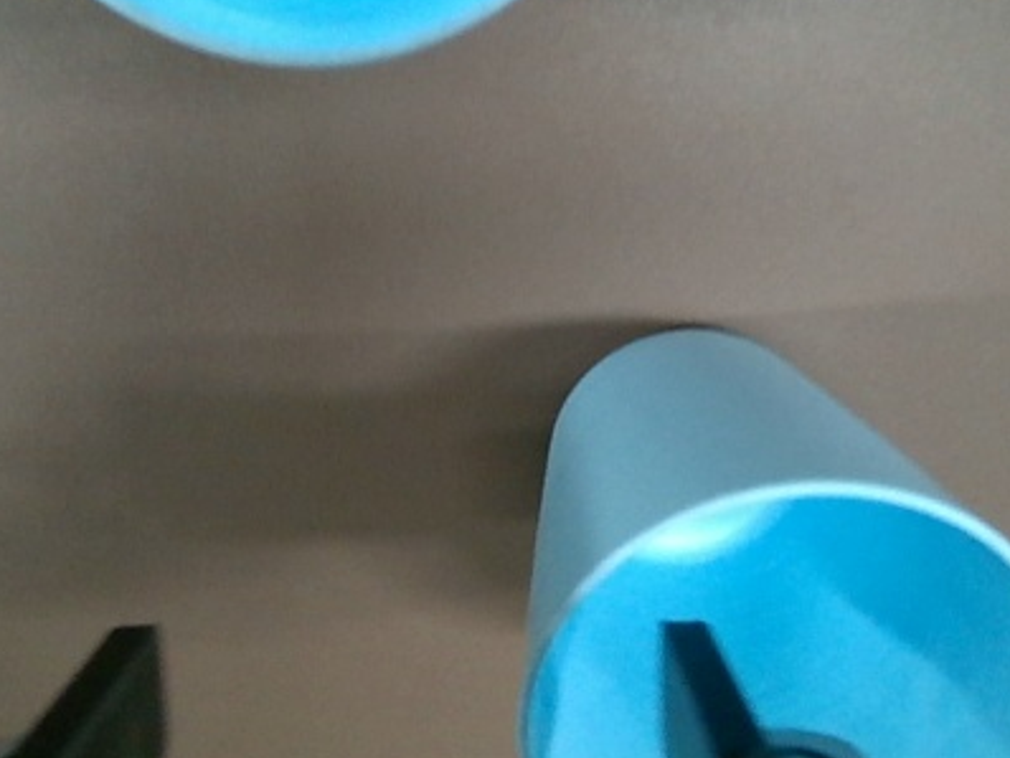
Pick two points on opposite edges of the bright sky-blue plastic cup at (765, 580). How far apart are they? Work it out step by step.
True size ≈ 6.3 cm
Edge pixels: (531, 640), (986, 524)
Apparent size = sqrt((986 - 531)^2 + (640 - 524)^2) = 470 px
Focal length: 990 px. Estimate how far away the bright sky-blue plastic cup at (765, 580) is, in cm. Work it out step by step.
Depth = focal length * true size / apparent size = 990 * 6.3 / 470 = 13.3 cm
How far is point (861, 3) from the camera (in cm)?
18.4
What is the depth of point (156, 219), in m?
0.20
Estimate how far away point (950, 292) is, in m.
0.20
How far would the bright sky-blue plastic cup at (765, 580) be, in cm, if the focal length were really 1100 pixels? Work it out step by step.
Depth = focal length * true size / apparent size = 1100 * 6.3 / 470 = 14.7 cm
